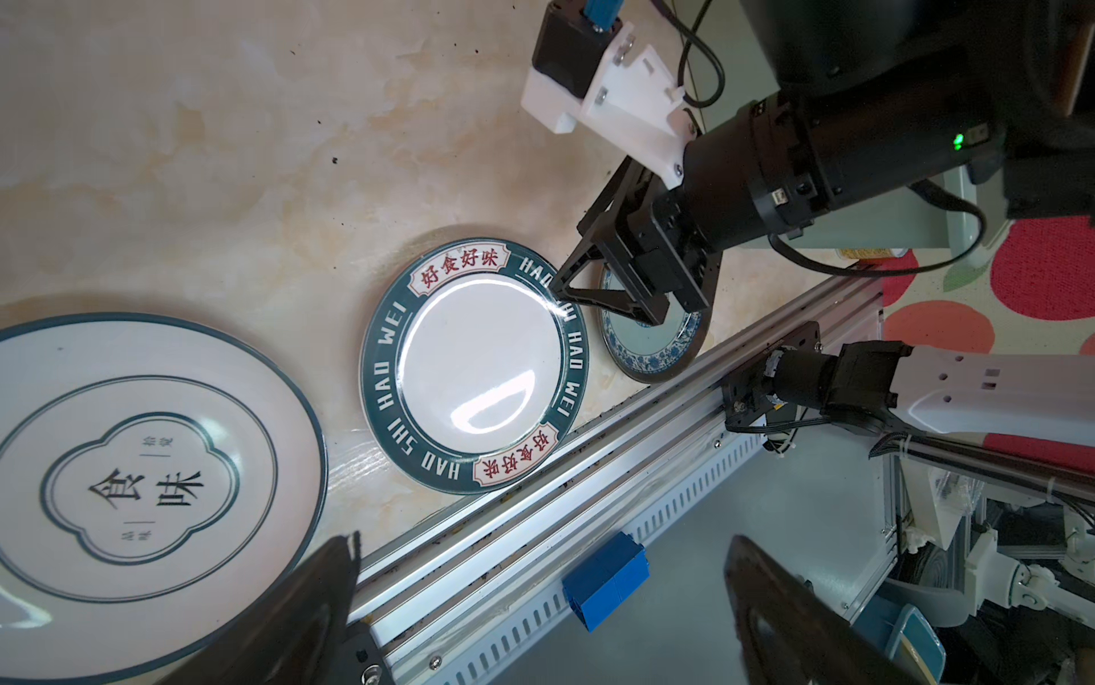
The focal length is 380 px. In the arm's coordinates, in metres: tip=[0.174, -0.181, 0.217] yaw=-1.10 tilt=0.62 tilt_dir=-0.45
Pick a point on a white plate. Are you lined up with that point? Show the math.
White plate: pixel (477, 348)
Going straight down, the gripper lands at: (398, 384)
Offset right in the picture ≈ 0.061 m
Offset up in the picture ≈ 0.020 m
Picture right, in the arm's axes = (cos(yaw), sin(yaw)) = (cos(-1.10), sin(-1.10)) = (0.454, -0.891)
Picture up, in the arm's axes = (-sin(yaw), cos(yaw)) = (0.891, 0.454)
Move = offset right × picture right + offset up × picture up = 0.061 × (0.454, -0.891) + 0.020 × (0.891, 0.454) = (0.046, -0.045) m
Goal = tip + move = (0.174, -0.181) + (0.046, -0.045) = (0.220, -0.226) m
Distance to move = √(0.046² + (-0.045)²) = 0.064 m
Lined up (within 0.02 m)? 0.064 ≥ 0.02, so no
